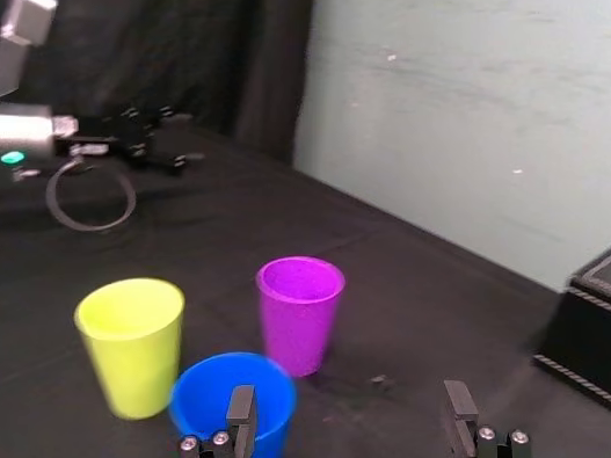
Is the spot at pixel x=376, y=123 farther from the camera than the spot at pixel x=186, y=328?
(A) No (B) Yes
B
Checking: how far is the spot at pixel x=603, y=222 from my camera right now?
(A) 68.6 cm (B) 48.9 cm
A
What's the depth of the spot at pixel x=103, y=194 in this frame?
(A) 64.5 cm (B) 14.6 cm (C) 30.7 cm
A
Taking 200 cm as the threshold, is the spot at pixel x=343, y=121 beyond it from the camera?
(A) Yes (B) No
B
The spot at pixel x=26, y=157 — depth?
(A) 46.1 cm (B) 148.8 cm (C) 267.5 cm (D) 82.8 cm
A
